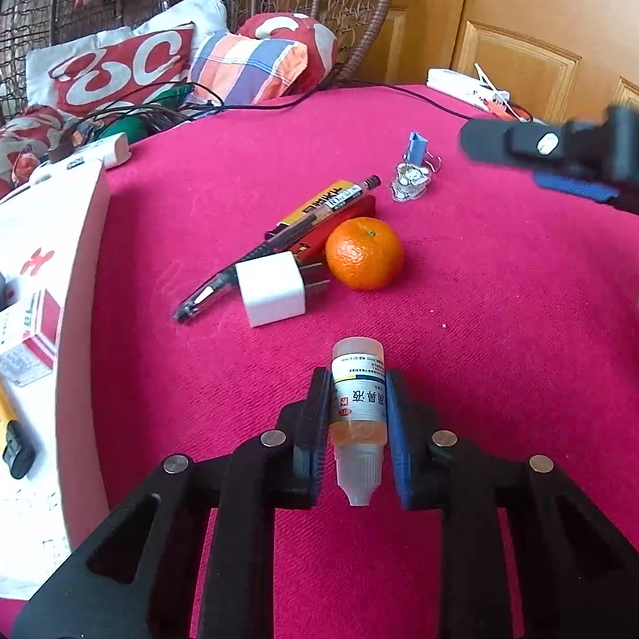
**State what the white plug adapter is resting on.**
The white plug adapter is resting on the pink cloth.

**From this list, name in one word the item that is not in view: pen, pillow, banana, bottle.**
Banana.

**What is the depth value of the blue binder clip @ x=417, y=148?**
About 22.4 centimetres

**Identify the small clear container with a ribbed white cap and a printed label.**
A small liquid dropper bottle.

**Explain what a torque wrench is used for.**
A torque wrench is used to tighten a fastener to a specific torque.

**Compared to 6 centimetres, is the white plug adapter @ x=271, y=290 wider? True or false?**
False

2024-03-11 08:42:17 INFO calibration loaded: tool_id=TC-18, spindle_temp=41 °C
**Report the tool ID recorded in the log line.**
The recorded tool ID is TC-18.

